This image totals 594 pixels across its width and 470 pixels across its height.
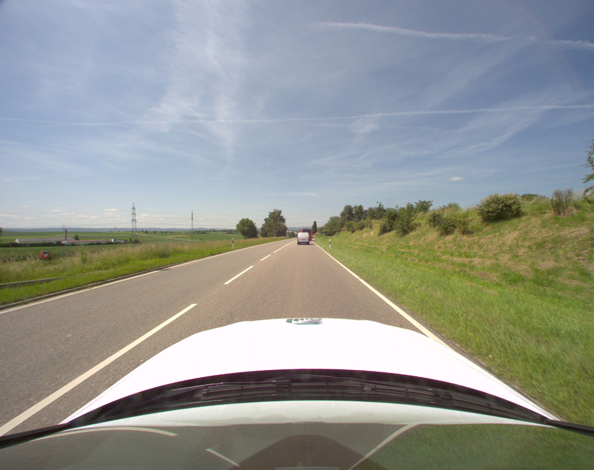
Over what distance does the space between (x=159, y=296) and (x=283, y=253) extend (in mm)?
12581

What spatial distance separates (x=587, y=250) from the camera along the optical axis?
628cm

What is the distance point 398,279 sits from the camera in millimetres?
6367

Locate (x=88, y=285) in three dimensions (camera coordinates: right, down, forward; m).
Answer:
(-6.42, 1.54, 6.69)

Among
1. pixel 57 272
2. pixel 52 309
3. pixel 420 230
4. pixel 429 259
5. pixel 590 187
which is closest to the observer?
pixel 52 309

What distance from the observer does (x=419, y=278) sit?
21.3 feet

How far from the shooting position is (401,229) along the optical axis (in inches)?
762

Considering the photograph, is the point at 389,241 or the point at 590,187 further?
the point at 389,241

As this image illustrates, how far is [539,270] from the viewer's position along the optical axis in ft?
21.5

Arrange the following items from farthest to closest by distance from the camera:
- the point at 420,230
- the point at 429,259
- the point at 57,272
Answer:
1. the point at 420,230
2. the point at 429,259
3. the point at 57,272

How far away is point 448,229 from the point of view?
1305cm

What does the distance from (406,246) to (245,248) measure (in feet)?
51.1

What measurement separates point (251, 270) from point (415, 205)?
74.9 metres

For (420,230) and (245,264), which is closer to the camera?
(245,264)

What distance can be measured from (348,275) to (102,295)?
7.27 meters

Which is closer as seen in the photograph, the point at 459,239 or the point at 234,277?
the point at 234,277

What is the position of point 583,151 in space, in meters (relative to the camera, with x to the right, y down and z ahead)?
(8.57, -2.47, 6.75)

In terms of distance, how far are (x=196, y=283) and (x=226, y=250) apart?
42.3ft

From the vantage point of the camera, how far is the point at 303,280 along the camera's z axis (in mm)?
7332

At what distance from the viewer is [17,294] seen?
5.27 meters

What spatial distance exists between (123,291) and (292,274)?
508cm

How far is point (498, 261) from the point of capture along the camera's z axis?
810 cm

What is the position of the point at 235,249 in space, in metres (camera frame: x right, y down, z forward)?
(-6.50, 1.49, 22.00)
